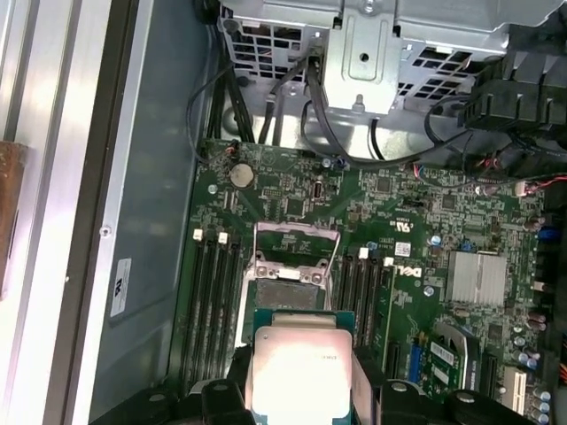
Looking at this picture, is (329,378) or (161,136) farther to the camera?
(161,136)

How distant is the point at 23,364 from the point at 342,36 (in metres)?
0.381

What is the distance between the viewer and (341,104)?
226 mm

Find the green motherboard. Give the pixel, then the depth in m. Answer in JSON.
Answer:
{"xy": [399, 204], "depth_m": 0.304}

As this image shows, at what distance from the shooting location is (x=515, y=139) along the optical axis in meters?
0.253

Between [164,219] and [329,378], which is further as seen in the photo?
[164,219]

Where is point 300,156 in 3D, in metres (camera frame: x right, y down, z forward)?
(0.016, -0.052, 0.306)

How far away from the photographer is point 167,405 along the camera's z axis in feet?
0.323

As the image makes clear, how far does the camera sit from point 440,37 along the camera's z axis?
0.756ft

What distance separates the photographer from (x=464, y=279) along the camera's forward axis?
0.289m

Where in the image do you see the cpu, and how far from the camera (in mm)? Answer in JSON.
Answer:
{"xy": [299, 367], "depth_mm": 149}

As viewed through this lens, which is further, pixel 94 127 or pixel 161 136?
pixel 161 136

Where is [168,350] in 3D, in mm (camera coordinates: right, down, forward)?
(-95, 112, 293)

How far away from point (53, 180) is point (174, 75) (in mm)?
191

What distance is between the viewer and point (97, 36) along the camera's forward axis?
1.093 ft

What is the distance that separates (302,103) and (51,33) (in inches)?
9.79

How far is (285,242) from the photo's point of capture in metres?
0.301

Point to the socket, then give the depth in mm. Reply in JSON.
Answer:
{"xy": [291, 274], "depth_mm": 293}

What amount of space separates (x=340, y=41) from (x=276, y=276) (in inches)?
7.20

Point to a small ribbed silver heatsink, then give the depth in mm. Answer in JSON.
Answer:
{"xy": [475, 279], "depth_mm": 290}

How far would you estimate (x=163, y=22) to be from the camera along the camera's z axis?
0.589 ft
